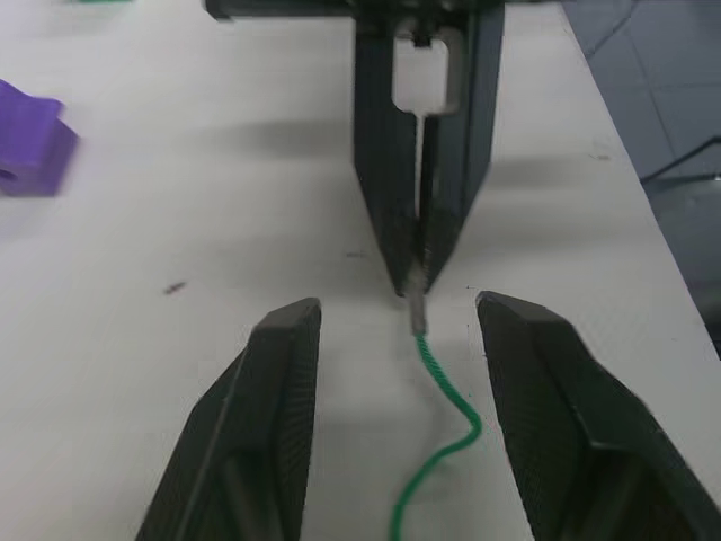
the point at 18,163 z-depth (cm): 15.1
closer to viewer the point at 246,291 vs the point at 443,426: point at 443,426
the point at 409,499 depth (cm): 11.4
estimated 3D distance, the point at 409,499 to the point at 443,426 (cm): 2.1
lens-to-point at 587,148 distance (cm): 16.5
